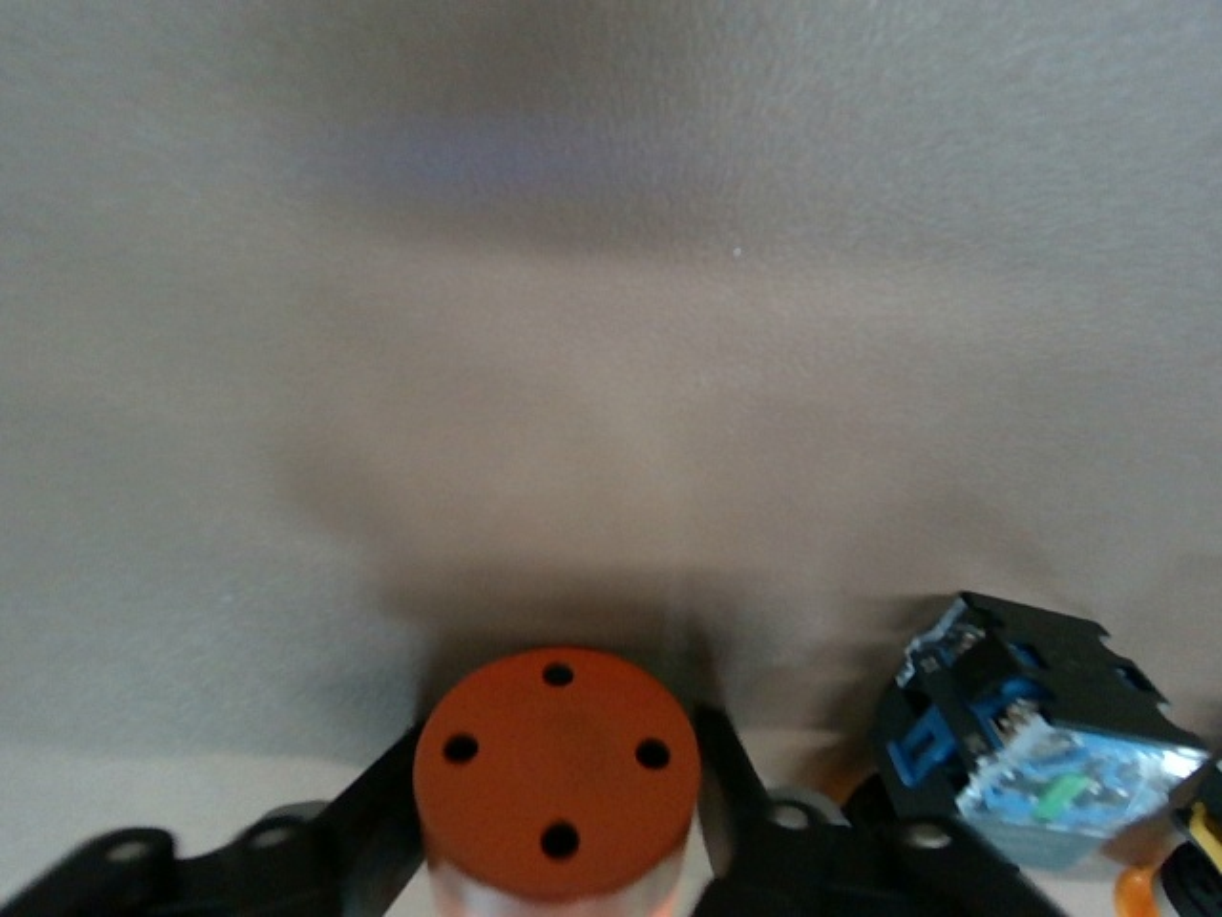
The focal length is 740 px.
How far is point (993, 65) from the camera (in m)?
0.083
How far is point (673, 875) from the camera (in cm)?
11.6
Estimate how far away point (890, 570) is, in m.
0.129
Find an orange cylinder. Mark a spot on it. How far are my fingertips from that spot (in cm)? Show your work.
Where the fingertips would meet: at (570, 746), depth: about 16.4 cm
Orange cylinder: at (558, 759), depth: about 11.8 cm
Forward = object depth - fingertip depth = 11.8 - 16.4 = -4.6 cm
Right of the fingertips: about 0.1 cm
Down from the fingertips: about -1.5 cm
Distance = sqrt(forward^2 + right^2 + down^2) = sqrt((-4.6)^2 + 0.1^2 + (-1.5)^2) = 4.8 cm
